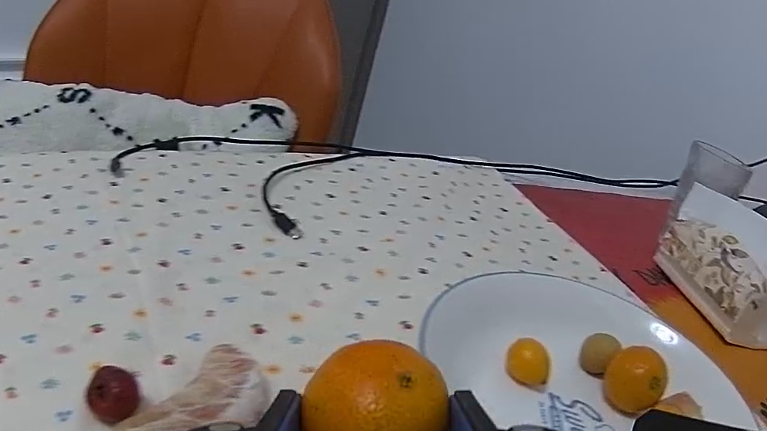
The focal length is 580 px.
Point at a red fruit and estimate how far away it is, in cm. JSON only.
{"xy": [112, 394], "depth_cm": 21.7}
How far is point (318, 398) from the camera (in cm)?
14.2
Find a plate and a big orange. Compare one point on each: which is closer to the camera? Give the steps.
Plate: at (477, 317), depth ≈ 32.5 cm
Big orange: at (378, 401), depth ≈ 13.7 cm
Depths: 13.7 < 32.5
Closer to the camera: big orange
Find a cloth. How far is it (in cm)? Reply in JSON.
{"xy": [13, 115], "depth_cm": 63.7}
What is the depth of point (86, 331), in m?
0.269
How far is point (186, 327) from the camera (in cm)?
29.2
